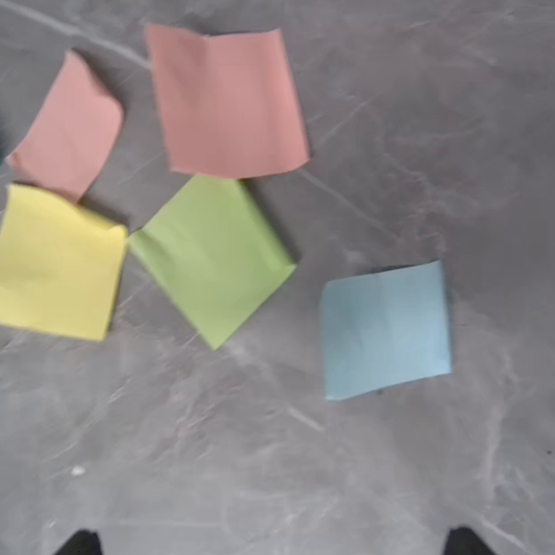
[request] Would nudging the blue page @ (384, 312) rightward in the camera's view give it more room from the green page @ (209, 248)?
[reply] yes
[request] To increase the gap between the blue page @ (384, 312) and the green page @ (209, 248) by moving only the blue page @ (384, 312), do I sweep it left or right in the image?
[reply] right
